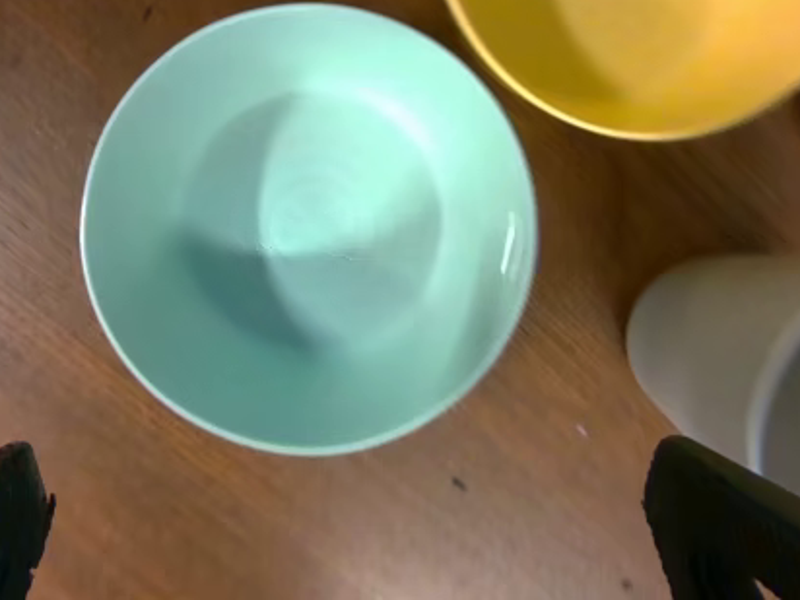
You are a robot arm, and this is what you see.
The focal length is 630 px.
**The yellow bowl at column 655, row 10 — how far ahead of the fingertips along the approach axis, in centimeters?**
15

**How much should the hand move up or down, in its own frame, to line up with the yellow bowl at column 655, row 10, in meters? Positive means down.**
-0.05

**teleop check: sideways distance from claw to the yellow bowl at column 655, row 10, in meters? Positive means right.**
0.10

